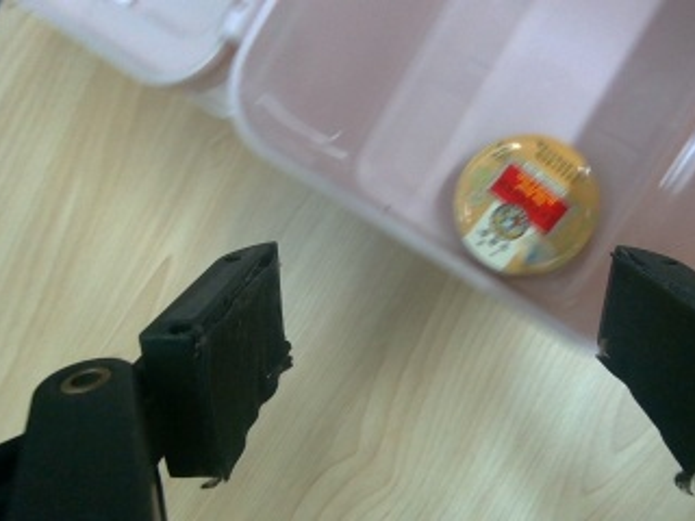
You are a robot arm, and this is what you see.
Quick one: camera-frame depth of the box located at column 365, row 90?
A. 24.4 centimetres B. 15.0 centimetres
A. 24.4 centimetres
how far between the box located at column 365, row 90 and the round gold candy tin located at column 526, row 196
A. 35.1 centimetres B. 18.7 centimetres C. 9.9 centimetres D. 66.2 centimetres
C. 9.9 centimetres
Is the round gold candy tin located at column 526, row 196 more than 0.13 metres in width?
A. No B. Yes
A. No
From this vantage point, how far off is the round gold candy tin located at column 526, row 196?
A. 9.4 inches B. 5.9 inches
A. 9.4 inches
